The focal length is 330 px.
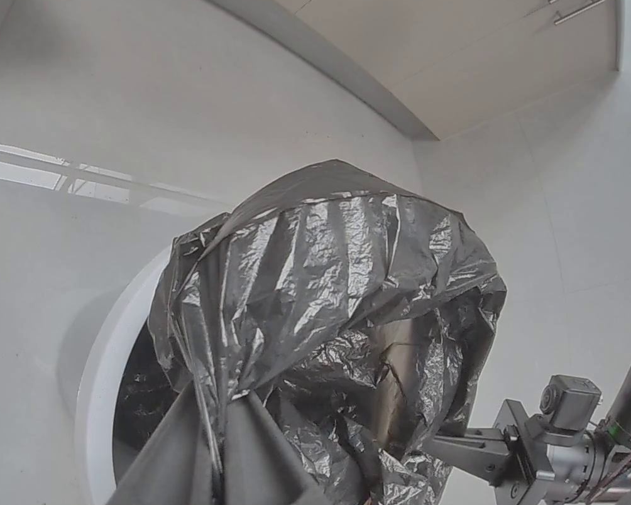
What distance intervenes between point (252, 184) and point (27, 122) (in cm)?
35.6

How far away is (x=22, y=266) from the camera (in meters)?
0.244

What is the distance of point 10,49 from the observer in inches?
9.27

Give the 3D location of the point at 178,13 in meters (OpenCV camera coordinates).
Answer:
(-0.228, -0.446, 0.467)

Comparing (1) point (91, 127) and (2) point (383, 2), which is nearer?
(1) point (91, 127)

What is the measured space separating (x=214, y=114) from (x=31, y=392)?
479 mm

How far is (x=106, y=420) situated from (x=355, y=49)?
2.674 ft

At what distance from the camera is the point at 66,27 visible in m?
0.297

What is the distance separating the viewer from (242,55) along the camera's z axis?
58.1cm

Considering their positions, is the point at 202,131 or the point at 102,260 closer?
the point at 102,260

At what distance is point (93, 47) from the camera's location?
0.332 metres

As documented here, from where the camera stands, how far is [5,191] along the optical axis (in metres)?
0.234

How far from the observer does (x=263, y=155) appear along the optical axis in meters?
0.569

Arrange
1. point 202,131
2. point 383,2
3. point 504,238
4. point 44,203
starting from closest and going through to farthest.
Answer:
1. point 44,203
2. point 202,131
3. point 383,2
4. point 504,238

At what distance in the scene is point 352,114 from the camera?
35.84 inches

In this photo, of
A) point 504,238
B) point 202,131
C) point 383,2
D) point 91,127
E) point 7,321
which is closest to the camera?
point 7,321

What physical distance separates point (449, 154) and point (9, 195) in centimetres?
125.7

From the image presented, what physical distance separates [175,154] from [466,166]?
3.337 ft

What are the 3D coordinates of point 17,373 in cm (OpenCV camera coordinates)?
(-28.1, 13.4, 22.4)

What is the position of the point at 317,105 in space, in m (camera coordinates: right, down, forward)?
(0.017, -0.354, 0.759)

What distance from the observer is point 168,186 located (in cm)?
40.3

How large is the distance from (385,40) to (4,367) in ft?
2.922

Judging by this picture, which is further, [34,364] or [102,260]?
[102,260]
